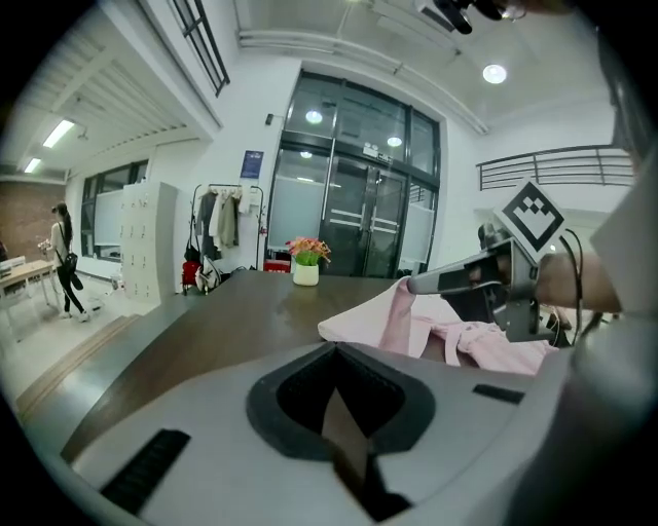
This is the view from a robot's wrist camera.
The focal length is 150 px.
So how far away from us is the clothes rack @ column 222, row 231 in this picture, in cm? 165.0
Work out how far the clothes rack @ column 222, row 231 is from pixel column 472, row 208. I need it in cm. 524.1
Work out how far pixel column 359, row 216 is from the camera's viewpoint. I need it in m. 2.804
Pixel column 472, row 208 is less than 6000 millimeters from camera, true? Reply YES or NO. YES
